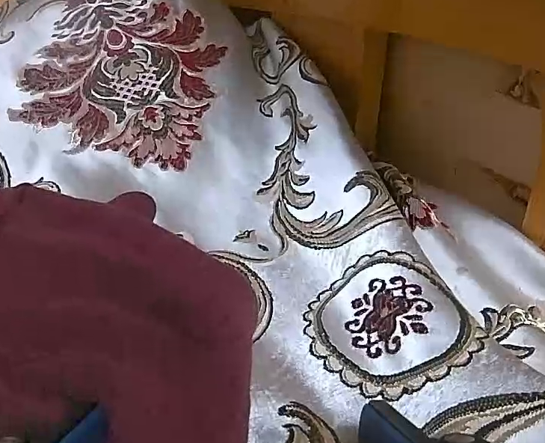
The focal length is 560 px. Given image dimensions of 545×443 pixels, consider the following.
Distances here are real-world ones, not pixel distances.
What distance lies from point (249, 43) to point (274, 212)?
0.19 m

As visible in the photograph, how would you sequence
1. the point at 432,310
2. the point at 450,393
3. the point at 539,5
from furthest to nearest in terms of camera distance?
the point at 539,5, the point at 432,310, the point at 450,393

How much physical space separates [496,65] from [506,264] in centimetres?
12.0

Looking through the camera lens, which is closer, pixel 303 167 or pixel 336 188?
pixel 336 188

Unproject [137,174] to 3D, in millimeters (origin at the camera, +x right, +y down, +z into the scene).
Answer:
(-83, -30, 336)

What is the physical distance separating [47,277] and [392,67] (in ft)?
0.93

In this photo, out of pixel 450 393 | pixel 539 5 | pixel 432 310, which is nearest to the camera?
pixel 450 393

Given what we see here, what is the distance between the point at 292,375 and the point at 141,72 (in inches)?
10.66

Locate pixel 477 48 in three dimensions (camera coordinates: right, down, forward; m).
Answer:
(0.113, -0.098, 0.283)

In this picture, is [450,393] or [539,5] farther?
[539,5]

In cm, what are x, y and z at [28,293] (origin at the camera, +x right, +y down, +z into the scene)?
(-7.5, 2.1, 15.9)

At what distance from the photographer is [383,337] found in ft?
0.63

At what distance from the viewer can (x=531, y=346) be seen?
8.18 inches

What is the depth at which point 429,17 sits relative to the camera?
306mm

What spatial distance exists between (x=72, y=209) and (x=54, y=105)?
181 millimetres

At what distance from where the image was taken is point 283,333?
213 millimetres

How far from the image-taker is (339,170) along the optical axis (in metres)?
0.31

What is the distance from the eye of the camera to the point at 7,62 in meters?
0.38

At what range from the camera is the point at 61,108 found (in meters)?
0.34

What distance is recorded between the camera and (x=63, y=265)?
167 mm

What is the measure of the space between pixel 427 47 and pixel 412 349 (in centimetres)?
22.8

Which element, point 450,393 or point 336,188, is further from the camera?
point 336,188

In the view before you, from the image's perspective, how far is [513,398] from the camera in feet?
0.45
